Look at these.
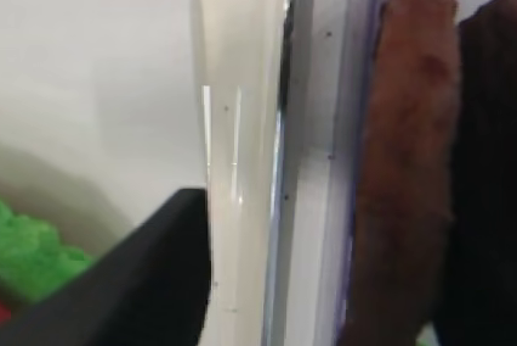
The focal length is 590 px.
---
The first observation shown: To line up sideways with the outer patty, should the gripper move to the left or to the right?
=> right
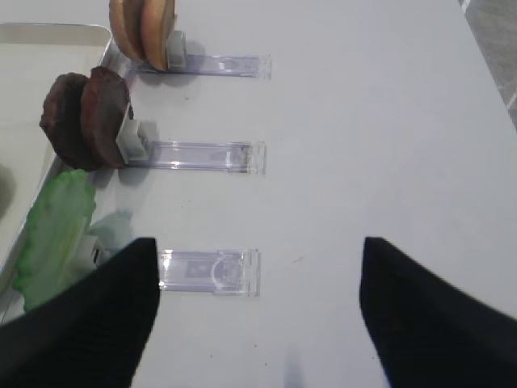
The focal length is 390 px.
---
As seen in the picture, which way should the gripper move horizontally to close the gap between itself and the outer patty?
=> left
